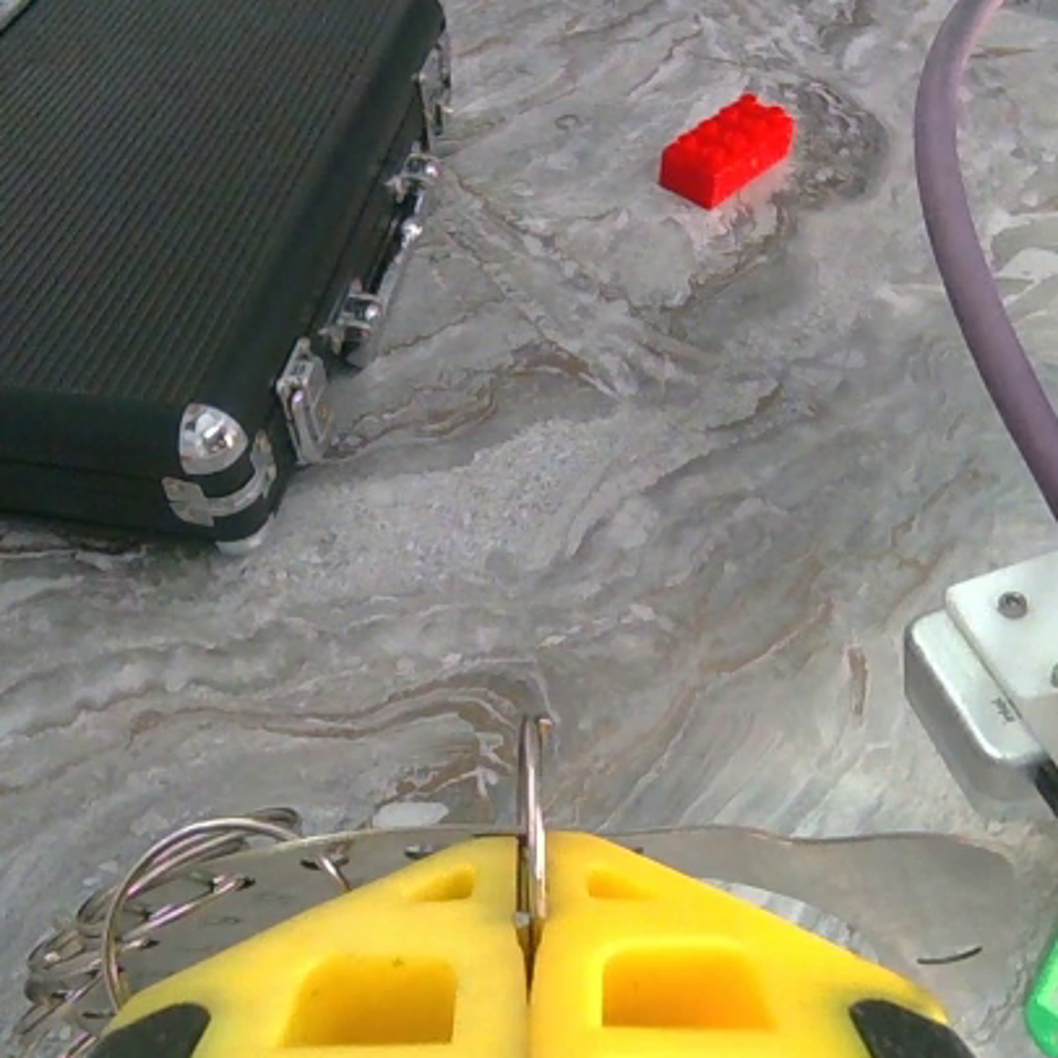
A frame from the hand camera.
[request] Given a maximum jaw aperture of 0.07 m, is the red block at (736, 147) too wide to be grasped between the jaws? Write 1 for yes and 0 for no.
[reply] 0
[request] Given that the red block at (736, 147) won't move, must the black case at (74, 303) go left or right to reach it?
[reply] right
